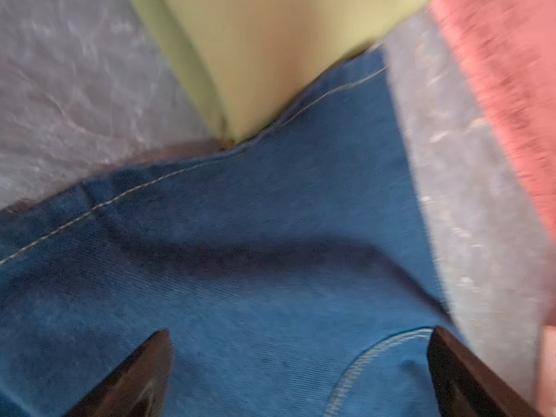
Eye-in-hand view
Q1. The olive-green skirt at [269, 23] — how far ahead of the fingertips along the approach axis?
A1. Approx. 4.0 inches.

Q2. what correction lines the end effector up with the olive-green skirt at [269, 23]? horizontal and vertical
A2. 0.6 inches to the left, 3.6 inches up.

